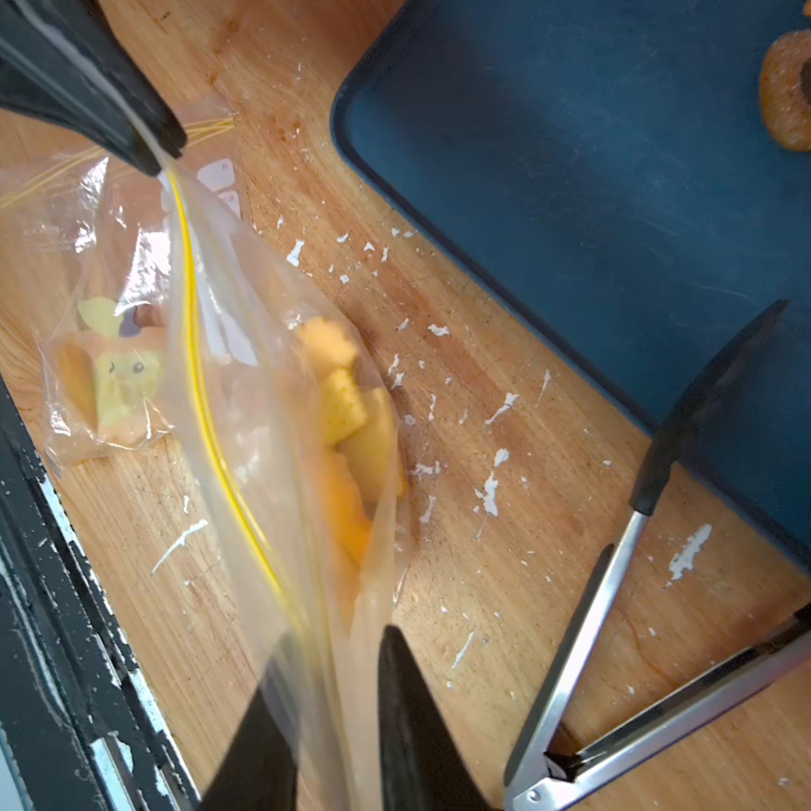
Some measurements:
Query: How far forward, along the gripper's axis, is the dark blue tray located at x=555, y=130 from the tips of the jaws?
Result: The forward distance from the fingertips along the approach axis to the dark blue tray located at x=555, y=130 is 21.6 cm.
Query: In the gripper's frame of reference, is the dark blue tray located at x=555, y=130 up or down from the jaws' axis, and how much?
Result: The up/down offset of the dark blue tray located at x=555, y=130 from the tool axis, in the gripper's frame, is 9.8 cm up.
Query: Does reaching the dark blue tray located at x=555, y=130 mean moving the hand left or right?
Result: To grasp the dark blue tray located at x=555, y=130, the jaws have to slide right.
